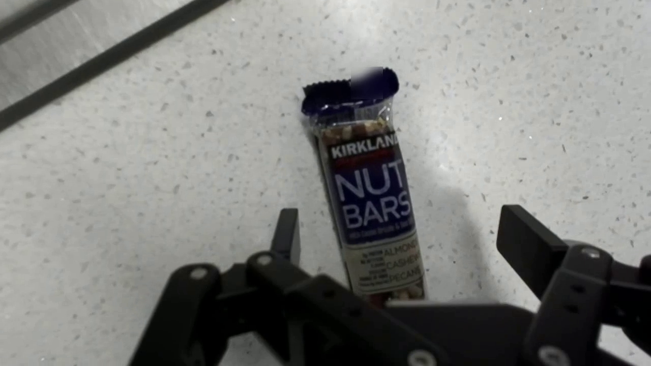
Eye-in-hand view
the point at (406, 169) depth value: 17.8 centimeters.
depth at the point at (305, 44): 16.7 centimeters.
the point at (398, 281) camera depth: 16.4 centimeters.
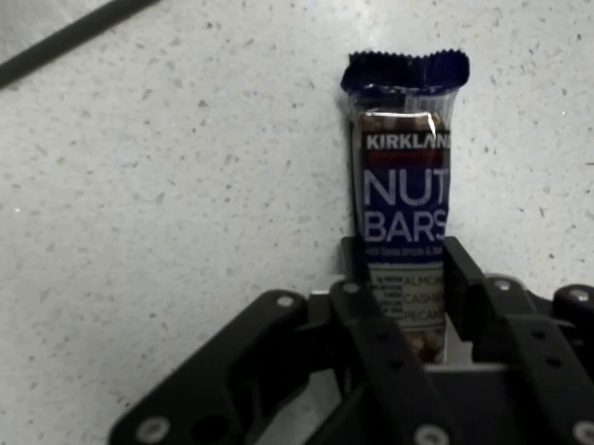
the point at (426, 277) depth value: 15.6 centimeters.
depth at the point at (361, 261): 15.2 centimeters.
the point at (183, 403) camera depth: 8.6 centimeters.
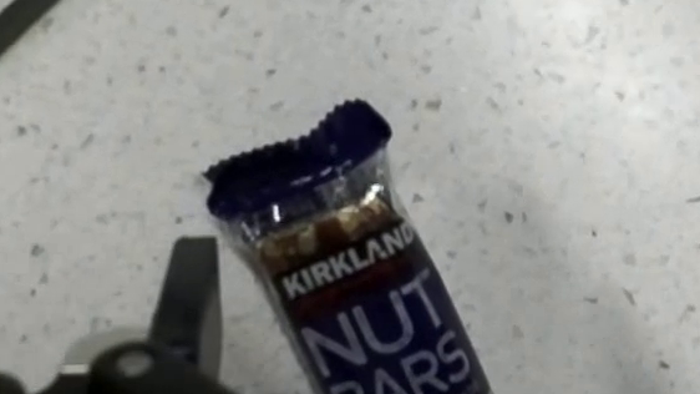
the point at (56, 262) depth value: 20.4 centimeters.
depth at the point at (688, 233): 21.6 centimeters.
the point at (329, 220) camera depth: 19.1 centimeters.
